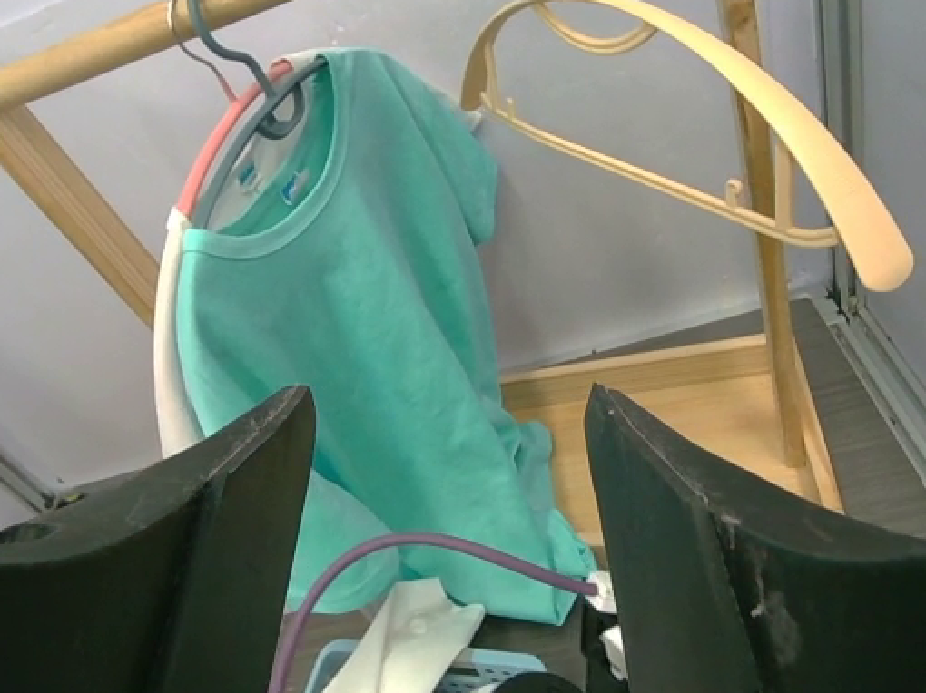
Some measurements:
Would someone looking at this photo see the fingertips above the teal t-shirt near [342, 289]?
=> no
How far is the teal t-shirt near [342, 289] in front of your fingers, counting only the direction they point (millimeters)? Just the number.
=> 265
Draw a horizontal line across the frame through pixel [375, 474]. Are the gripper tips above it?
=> yes
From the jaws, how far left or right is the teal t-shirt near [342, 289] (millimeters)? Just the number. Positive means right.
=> -83
